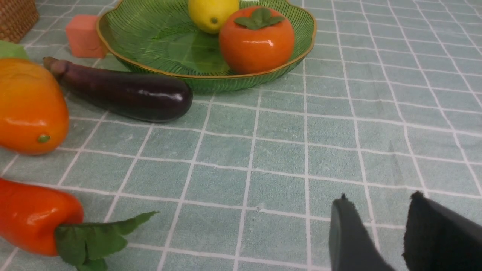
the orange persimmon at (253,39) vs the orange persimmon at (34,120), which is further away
the orange persimmon at (253,39)
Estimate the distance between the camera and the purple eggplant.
29.7 cm
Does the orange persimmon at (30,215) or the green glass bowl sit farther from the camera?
the green glass bowl
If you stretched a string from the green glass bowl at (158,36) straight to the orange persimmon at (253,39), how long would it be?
16.2 cm
